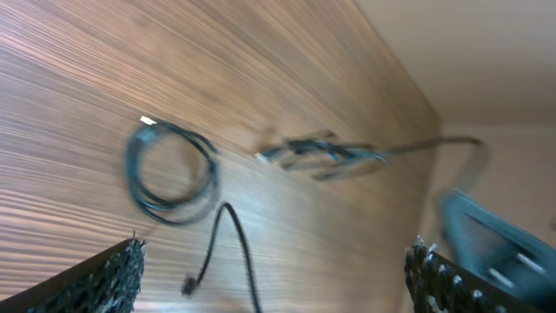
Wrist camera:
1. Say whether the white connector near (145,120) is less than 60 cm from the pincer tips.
yes
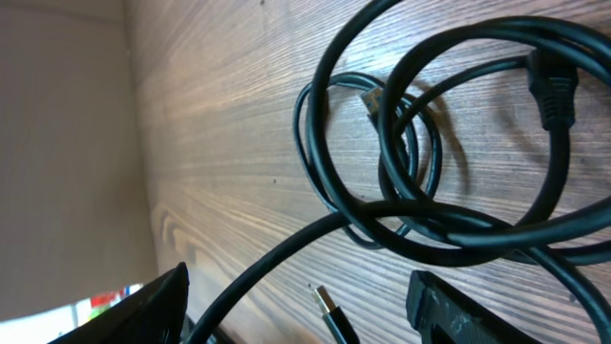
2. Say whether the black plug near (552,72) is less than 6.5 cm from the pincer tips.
no
